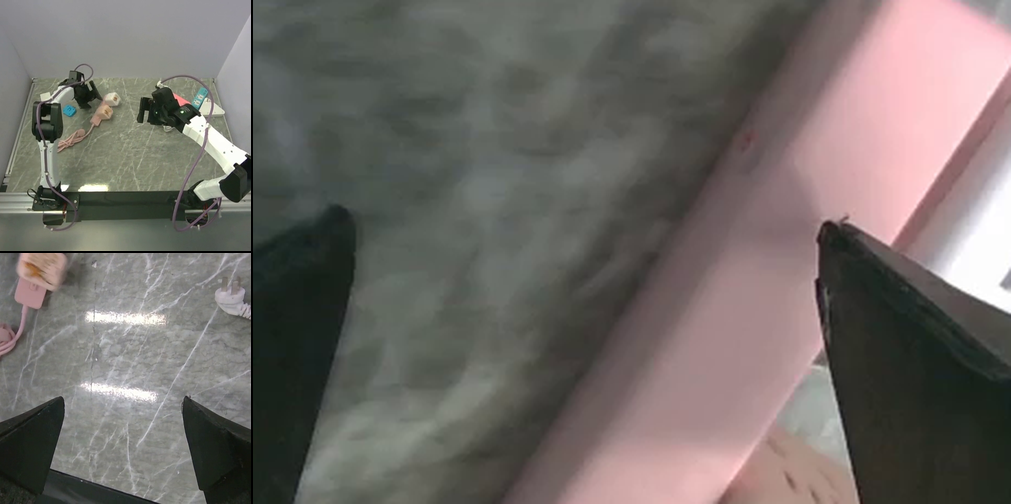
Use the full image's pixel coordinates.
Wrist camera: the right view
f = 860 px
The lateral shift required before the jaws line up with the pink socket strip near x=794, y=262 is 3.9 cm right.
